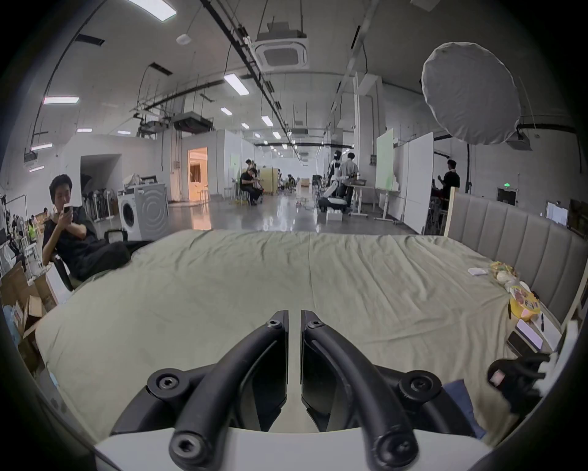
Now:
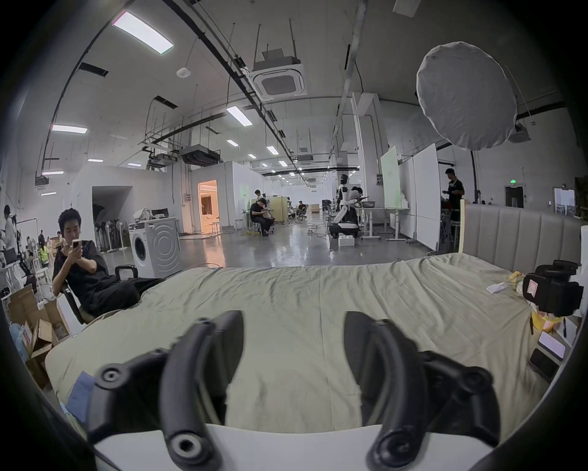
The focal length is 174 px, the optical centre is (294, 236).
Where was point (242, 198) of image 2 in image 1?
[232, 167]
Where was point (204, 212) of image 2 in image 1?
[192, 180]
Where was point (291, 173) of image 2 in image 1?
[284, 145]
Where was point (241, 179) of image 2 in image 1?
[233, 148]
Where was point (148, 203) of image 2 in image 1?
[137, 170]
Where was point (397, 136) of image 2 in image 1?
[396, 121]
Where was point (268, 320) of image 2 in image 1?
[259, 275]
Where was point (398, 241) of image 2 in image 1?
[385, 221]
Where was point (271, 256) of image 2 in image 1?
[258, 225]
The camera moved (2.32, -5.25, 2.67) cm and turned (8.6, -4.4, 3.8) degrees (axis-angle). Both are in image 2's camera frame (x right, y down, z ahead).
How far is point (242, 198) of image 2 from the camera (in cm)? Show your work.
Same point in image 1: (232, 167)
Lens distortion: too large to triangulate
Estimated depth ≈ 723.5 cm
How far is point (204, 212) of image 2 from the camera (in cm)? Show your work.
Same point in image 1: (192, 180)
Lens distortion: too large to triangulate
Estimated depth ≈ 706.9 cm
